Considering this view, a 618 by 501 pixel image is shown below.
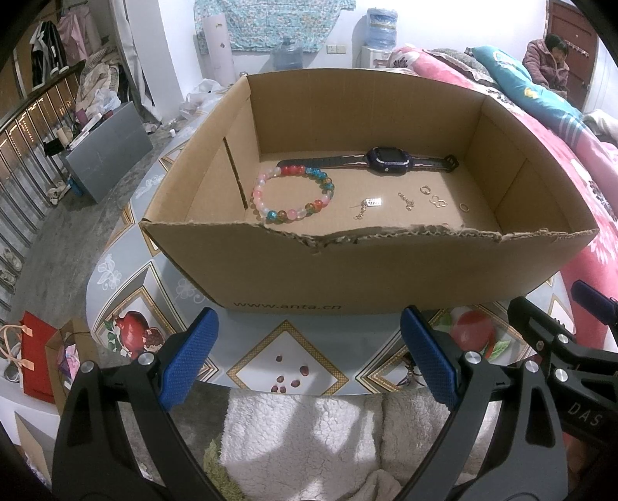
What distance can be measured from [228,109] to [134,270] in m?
0.190

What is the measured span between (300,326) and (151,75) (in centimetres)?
199.6

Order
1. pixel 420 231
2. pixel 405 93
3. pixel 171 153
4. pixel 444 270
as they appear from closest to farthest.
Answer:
1. pixel 420 231
2. pixel 444 270
3. pixel 405 93
4. pixel 171 153

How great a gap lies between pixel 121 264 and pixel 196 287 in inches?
6.11

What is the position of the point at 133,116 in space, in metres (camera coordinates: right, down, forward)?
(-1.101, -0.829, 1.012)

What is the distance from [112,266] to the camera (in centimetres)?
20.9

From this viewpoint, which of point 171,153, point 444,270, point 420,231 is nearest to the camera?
point 420,231

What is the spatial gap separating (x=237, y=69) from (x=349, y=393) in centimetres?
236.2

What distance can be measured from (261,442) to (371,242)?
178mm

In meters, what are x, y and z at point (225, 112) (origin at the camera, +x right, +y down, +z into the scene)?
(-0.069, -0.114, 0.165)

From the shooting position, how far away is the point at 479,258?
9.5 cm

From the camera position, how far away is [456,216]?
0.736ft

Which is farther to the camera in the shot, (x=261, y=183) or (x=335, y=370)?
(x=261, y=183)

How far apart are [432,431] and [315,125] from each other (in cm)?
34.0

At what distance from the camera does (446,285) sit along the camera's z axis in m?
0.126

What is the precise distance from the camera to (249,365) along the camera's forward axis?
6.48 inches

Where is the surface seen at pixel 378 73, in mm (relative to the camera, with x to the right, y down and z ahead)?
(75, -191, 197)

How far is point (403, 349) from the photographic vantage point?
0.528 feet

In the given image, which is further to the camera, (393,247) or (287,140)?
(287,140)

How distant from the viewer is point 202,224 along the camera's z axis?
0.276ft

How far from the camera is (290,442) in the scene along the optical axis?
142 millimetres

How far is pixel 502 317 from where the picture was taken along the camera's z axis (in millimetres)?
161

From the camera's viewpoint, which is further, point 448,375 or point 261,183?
point 261,183
